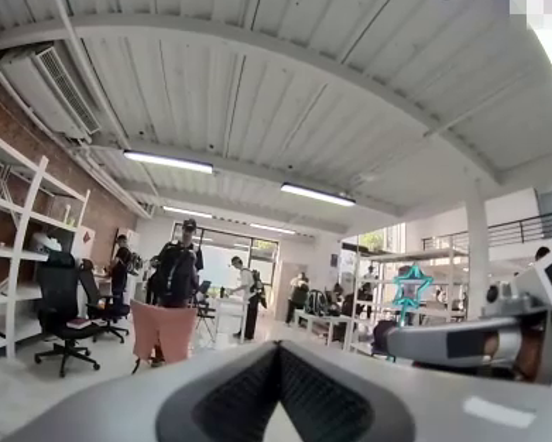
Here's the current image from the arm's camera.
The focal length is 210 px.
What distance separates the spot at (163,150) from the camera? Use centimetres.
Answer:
282.9
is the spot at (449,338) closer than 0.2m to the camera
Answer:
yes
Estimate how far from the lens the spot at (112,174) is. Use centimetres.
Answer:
396.1
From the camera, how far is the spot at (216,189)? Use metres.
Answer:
4.327
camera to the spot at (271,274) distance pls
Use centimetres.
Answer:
476.8
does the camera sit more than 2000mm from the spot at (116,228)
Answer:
yes
